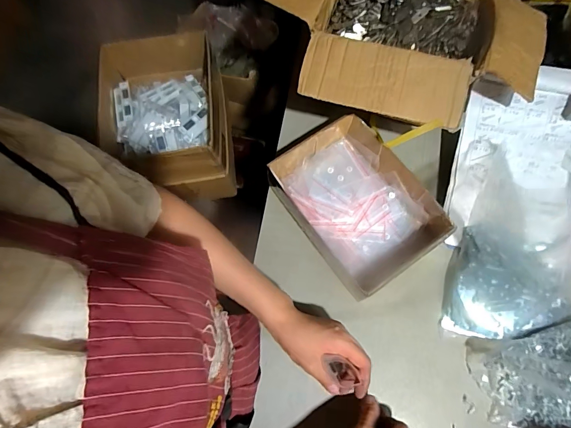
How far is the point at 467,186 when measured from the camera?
58.4 cm

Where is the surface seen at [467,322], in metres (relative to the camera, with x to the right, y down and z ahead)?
(0.266, 0.158, 0.518)

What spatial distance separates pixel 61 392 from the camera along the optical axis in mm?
204

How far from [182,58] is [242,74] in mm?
191

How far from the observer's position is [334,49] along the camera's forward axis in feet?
1.670

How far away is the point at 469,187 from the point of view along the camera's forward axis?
584 millimetres

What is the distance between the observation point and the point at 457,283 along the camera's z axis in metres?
0.537

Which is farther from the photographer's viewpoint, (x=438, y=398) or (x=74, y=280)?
(x=438, y=398)

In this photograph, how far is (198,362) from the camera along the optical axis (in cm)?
27.8

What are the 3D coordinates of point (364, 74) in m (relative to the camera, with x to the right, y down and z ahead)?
(0.111, -0.198, 0.503)

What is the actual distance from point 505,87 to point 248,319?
54.8 cm

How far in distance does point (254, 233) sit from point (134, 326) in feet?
2.229

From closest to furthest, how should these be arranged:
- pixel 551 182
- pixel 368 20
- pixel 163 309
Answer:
pixel 163 309 < pixel 551 182 < pixel 368 20

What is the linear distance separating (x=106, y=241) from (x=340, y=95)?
37.0 centimetres

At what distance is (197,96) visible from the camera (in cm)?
82.4

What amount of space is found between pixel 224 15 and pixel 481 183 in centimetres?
89.4

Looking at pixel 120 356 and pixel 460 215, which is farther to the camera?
pixel 460 215

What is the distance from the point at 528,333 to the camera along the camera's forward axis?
510 mm

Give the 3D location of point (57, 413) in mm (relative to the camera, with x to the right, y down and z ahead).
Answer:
(-124, 109, 194)

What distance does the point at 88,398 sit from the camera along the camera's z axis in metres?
0.209

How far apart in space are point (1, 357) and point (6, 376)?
0.010 meters

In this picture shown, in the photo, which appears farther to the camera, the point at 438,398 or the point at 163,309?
the point at 438,398

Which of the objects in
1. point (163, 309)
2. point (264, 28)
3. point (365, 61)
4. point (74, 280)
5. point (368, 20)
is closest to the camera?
point (74, 280)
